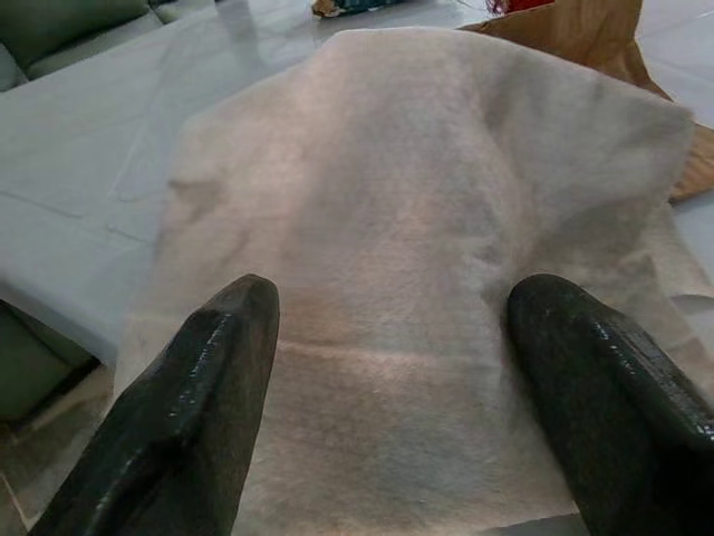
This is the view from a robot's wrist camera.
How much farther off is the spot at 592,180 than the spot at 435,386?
2.9 centimeters
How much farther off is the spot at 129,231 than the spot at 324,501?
10.0 centimeters
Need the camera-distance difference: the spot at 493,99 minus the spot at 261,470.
2.2 centimeters
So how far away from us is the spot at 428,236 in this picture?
10.1 centimeters
